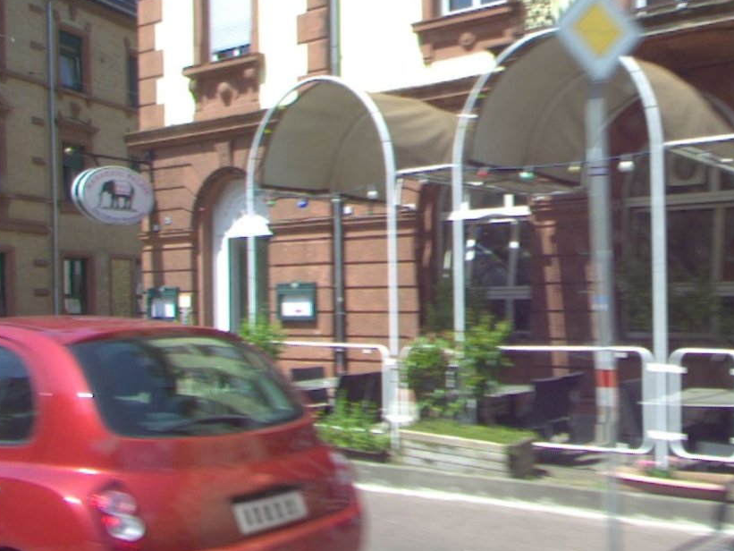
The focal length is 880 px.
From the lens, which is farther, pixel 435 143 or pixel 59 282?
pixel 59 282

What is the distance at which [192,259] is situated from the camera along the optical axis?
46.3ft

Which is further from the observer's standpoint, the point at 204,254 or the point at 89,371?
the point at 204,254

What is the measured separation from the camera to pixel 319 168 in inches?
398

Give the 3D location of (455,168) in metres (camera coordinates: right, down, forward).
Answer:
(0.79, -0.91, 7.76)

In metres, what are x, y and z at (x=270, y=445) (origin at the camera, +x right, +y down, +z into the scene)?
(-0.42, 0.73, 4.10)

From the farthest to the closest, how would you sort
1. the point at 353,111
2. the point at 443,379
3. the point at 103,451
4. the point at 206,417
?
the point at 353,111, the point at 443,379, the point at 206,417, the point at 103,451

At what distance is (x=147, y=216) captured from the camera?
580 inches

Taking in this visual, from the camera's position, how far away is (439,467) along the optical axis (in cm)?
719

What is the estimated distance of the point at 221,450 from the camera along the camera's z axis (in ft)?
12.7

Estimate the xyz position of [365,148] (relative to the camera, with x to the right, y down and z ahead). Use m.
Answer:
(0.02, -1.41, 10.43)

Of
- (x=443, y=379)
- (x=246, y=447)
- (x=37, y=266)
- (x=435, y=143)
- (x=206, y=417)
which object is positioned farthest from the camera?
(x=37, y=266)

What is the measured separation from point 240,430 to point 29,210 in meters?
26.1

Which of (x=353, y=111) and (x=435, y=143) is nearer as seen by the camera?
(x=435, y=143)

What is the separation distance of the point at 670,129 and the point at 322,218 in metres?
6.25

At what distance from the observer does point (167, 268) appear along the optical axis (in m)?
14.5

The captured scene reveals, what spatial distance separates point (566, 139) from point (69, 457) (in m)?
6.34

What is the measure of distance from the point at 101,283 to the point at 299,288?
20.0 m

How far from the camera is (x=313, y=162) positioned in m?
9.99

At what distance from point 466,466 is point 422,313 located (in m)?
4.47

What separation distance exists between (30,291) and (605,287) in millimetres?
22435

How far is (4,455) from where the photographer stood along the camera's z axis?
3850mm

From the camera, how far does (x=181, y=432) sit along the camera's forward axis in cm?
380
